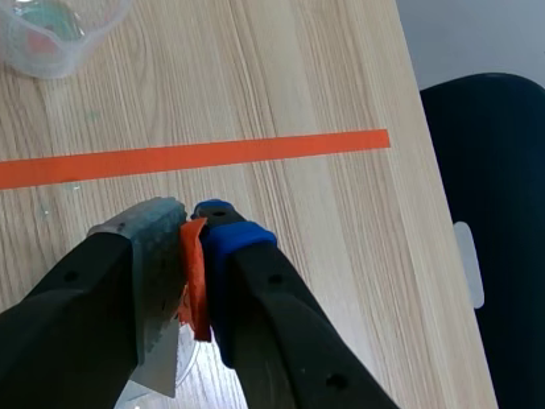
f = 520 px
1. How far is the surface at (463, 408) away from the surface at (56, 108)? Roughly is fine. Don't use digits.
Nineteen inches.
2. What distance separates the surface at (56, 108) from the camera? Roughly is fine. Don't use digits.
Fifteen inches.
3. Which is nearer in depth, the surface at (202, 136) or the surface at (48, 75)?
The surface at (48, 75).
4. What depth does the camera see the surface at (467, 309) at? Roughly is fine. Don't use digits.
Twenty-three inches.
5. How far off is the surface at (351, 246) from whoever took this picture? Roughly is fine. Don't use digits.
Twenty inches.
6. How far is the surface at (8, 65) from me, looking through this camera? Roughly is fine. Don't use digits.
Fourteen inches.
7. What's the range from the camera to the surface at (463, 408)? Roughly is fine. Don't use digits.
Twenty-two inches.
